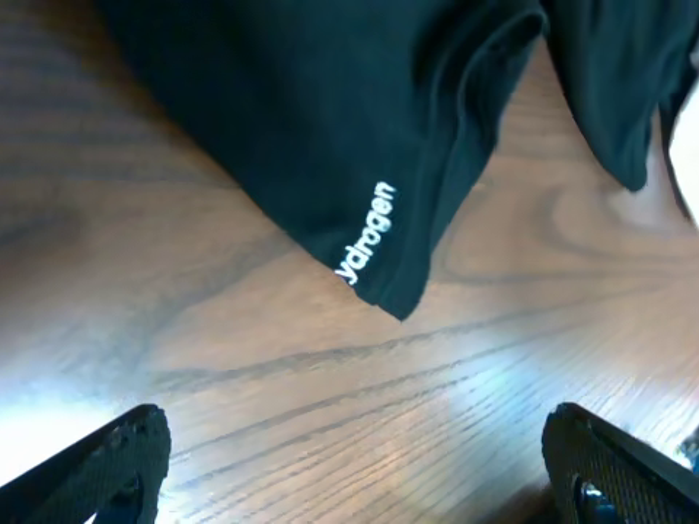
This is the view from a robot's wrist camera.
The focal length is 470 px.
**From the camera's point of view, is the point at <289, 486> or the point at <133, 300> farther away?**
Comparing how far the point at <133, 300> and the point at <289, 486> are from the camera, the farther is the point at <289, 486>.

**Depth to the point at <69, 104>, please. Roughly is fine.**
The camera sees the point at <69, 104> at a depth of 13 cm.

**Straight-line distance, the point at <24, 361> to the point at <111, 86>? Roughly is fine.**
Measured point to point, the point at <24, 361> and the point at <111, 86> are 8 cm apart.

**Say whether the point at <111, 86> is located less than 30 cm from the camera that shot this.**
yes

